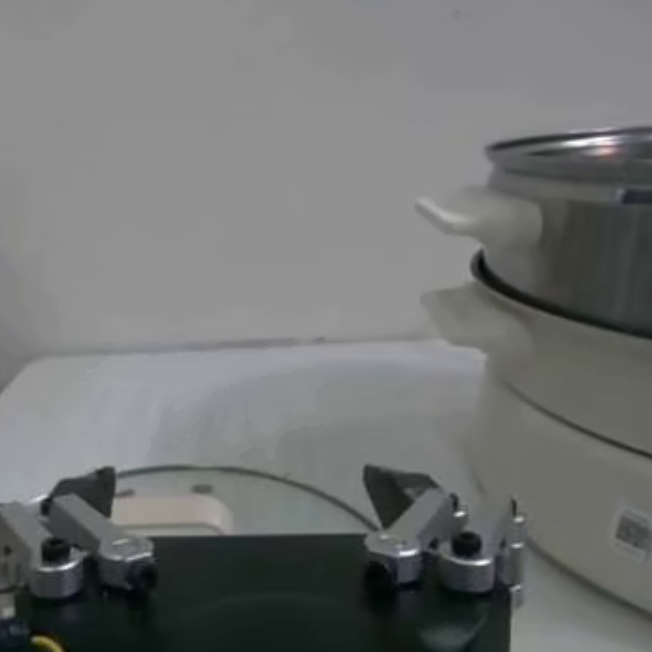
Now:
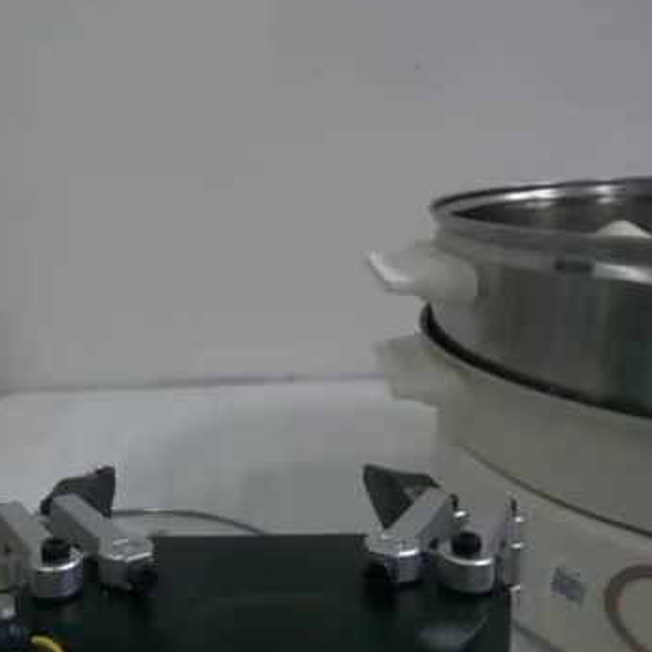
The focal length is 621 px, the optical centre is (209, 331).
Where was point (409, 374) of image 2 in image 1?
[462, 321]
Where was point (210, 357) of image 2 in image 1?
[240, 319]
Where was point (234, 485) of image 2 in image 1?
[271, 442]
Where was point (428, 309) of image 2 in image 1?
[480, 257]
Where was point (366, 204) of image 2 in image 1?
[402, 160]
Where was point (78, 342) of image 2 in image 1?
[107, 304]
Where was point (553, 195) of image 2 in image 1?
[612, 142]
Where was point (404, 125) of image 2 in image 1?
[443, 77]
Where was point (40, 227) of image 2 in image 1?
[69, 187]
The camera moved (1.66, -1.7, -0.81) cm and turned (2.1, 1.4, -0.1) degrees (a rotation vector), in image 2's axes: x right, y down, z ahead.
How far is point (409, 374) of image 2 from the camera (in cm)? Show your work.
In image 1: (462, 321)
Lens distortion: small
Corrected for the turn = (462, 321) rotated by (-2.1, -1.4, 0.1) degrees = (444, 344)
Disparity in x = 444 − 409 = 35 px
Pixels from centre = 444 − 209 = 235 px
Depth = (focal length × move right − pixels from centre × move ahead) / disparity = (621 × 1.66 − 235 × (-0.81)) / 35 = (1030.86 − (-190.35)) / 35 = 1221.21 / 35 = 34.9 cm
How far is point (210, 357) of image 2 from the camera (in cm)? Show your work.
In image 1: (240, 319)
Lens distortion: small
Corrected for the turn = (240, 319) rotated by (-2.1, -1.4, 0.1) degrees = (225, 342)
Disparity in x = 225 − 210 = 15 px
Pixels from centre = 225 − 209 = 16 px
Depth = (focal length × move right − pixels from centre × move ahead) / disparity = (621 × 1.66 − 16 × (-0.81)) / 15 = (1030.86 − (-12.96)) / 15 = 1043.82 / 15 = 69.6 cm
